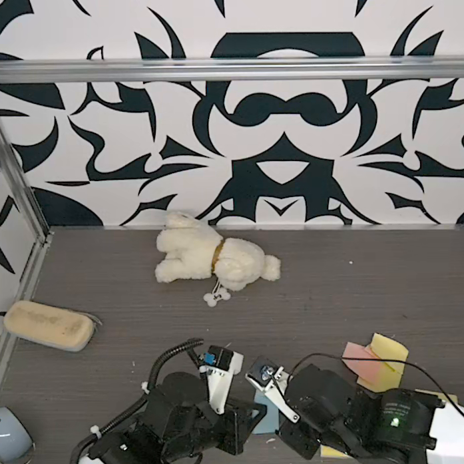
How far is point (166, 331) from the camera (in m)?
1.08
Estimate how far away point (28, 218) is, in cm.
119.3
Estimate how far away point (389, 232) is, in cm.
123.4
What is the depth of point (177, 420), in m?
0.62
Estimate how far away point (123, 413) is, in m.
0.64
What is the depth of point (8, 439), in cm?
81.7
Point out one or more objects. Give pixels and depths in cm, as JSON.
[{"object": "beige oval sponge", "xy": [40, 323], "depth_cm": 99.7}, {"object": "cream plush teddy bear", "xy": [187, 245], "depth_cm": 105.4}]
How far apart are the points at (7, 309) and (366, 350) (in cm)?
72.3
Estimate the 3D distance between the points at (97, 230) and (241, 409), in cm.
71.8
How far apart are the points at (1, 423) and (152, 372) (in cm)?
38.4
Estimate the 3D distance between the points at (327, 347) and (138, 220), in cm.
55.9
